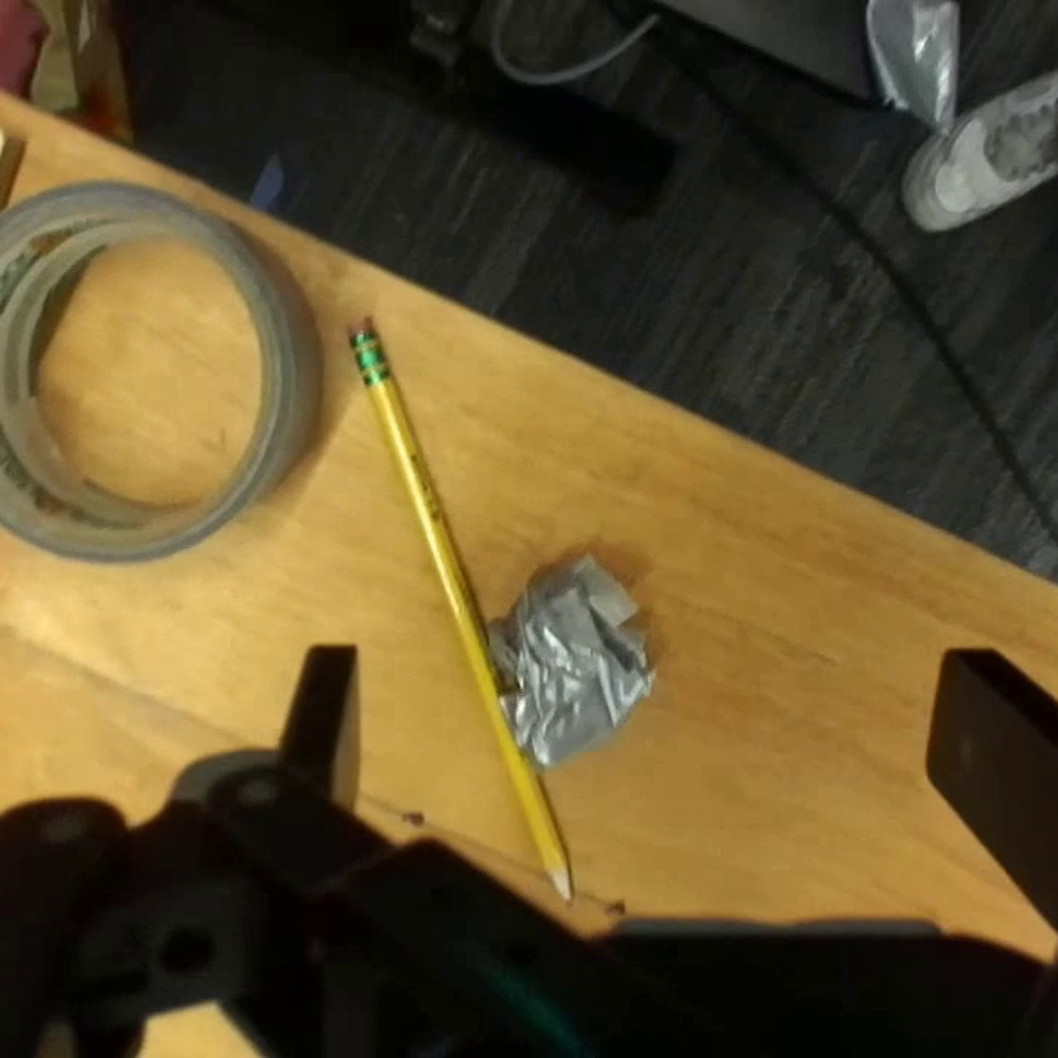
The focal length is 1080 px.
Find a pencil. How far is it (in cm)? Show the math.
Location: (387, 398)
Edge pixels: (358, 324), (570, 900)
Span in pixels = sqrt((570 - 358)**2 + (900 - 324)**2) = 614 px
True span ~ 18.2 cm
Depth = focal length * true span / span in pixels = 1080 * 18.2 / 614 = 32.0 cm
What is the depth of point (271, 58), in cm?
112.4
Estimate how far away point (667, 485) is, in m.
0.310
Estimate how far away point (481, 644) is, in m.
0.312
